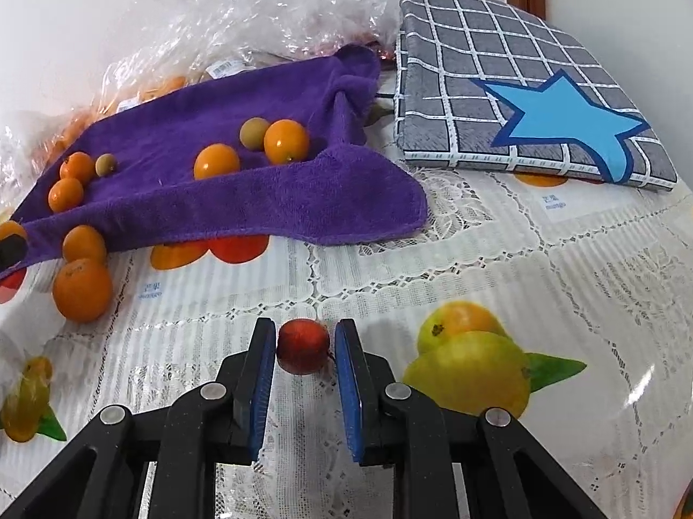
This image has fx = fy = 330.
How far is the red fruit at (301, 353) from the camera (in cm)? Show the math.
Actual size ≈ 2.1 cm
Opposite edges: (300, 375), (305, 318)
Size in pixels = √((305 - 300)² + (375 - 318)²) = 57 px
Depth = focal length × actual size / size in pixels = 330 × 2.1 / 57 = 12.2 cm
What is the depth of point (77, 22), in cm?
36.6
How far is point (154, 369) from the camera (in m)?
0.142
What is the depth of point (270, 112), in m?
0.299
